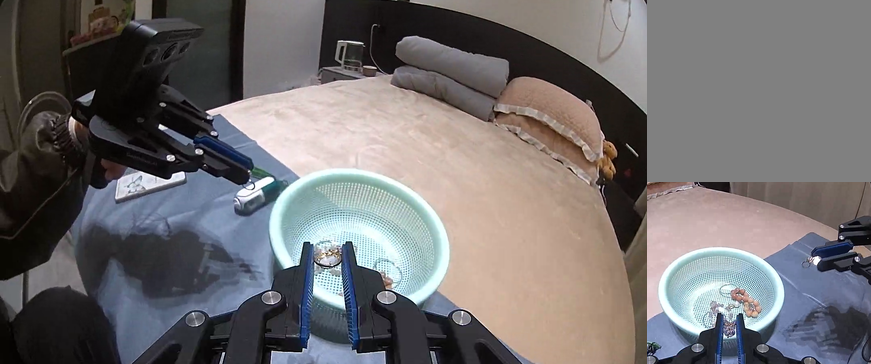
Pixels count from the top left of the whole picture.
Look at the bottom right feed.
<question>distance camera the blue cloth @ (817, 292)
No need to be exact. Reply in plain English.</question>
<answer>Along the camera's viewing axis, the blue cloth @ (817, 292) is 373 millimeters out.</answer>
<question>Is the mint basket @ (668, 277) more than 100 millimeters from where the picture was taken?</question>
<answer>Yes.</answer>
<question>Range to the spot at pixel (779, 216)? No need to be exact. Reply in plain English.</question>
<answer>From the viewpoint of this photo, the spot at pixel (779, 216) is 727 millimeters away.</answer>
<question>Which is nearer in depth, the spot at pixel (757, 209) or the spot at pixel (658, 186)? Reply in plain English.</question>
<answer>Of the spot at pixel (658, 186) and the spot at pixel (757, 209), the one nearer the lens is the spot at pixel (757, 209).</answer>
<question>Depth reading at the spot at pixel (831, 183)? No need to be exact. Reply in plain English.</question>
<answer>The camera is separated from the spot at pixel (831, 183) by 945 millimeters.</answer>
